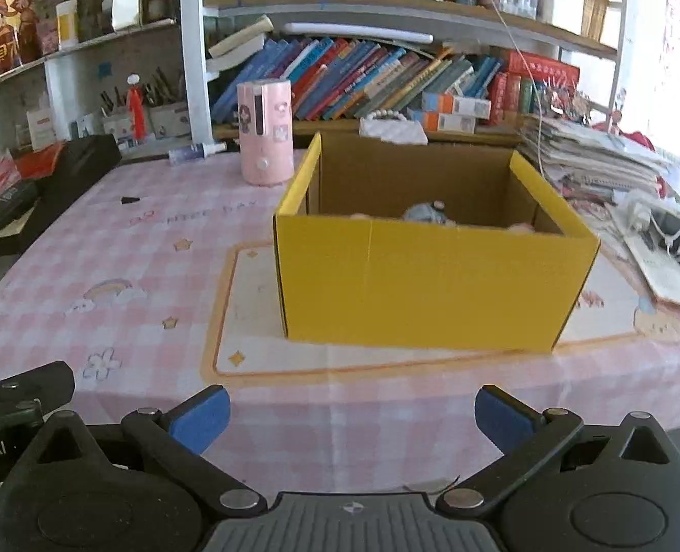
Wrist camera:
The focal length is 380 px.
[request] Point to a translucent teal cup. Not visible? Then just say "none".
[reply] none
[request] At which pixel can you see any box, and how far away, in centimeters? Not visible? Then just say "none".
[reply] (429, 274), 27.2 cm
